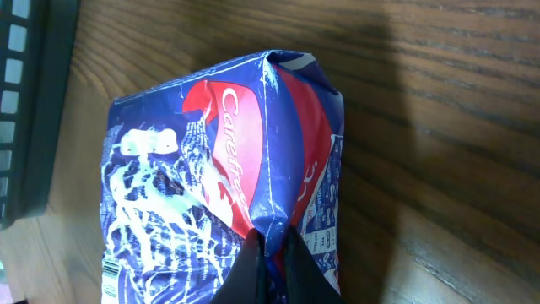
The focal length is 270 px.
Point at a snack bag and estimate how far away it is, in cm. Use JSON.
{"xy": [224, 143], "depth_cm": 9.1}
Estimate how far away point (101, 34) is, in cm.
28.9
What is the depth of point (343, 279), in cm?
12.3
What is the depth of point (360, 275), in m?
0.118
